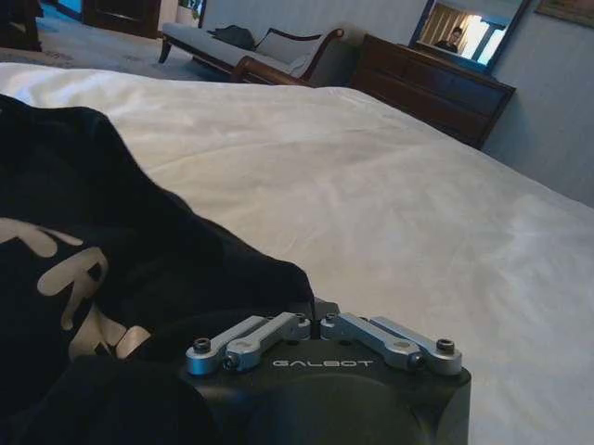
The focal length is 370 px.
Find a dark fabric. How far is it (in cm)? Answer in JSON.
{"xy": [236, 36], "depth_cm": 345.1}
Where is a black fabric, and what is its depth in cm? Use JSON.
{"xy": [163, 266], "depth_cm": 26.7}
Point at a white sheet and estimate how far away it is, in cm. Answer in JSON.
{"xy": [406, 226], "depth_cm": 49.3}
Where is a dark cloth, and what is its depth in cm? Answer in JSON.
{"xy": [442, 44], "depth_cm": 287.1}
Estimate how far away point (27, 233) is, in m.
0.190
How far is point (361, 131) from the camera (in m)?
0.860
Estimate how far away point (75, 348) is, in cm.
18.8
